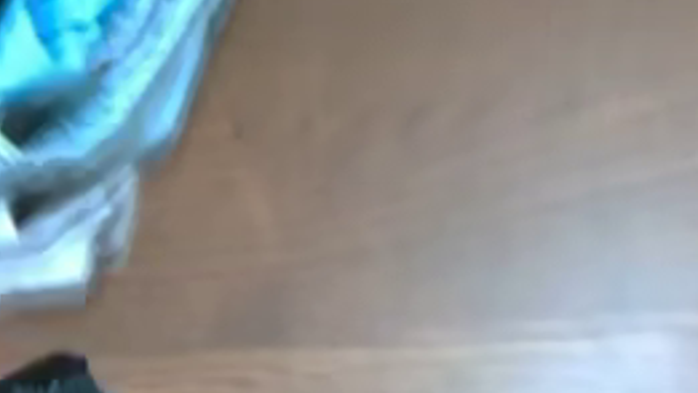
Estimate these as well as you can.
> Which is farther away in this picture, the surface at 60,54 or the surface at 303,161?
surface at 303,161
> What is the direct line distance between the surface at 383,378 and the surface at 306,164 (mm)? Number only.
117
> Estimate depth: the surface at 306,164. Report lengths in mm. Number only.
466
> Looking at this photo, what's the depth of the surface at 383,378 (mm)? Number only.
423
> What's the camera's distance to the surface at 611,322 (mm)? Number only.
416
> Estimate how far from the lens the surface at 421,383 is. Report lengths in mm. Number only.
419
